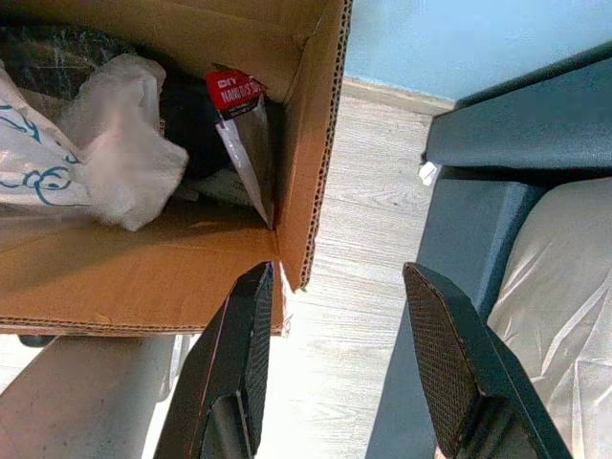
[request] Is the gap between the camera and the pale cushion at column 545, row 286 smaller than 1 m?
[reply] Yes
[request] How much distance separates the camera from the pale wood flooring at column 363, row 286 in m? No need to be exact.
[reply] 0.71
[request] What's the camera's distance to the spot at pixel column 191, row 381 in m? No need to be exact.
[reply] 0.07
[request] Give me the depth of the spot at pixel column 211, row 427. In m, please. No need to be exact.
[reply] 0.06
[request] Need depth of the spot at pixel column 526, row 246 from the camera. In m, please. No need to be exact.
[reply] 0.46
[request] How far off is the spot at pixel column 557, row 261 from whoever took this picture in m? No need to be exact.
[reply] 0.40
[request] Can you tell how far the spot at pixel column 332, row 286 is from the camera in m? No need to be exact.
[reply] 0.70
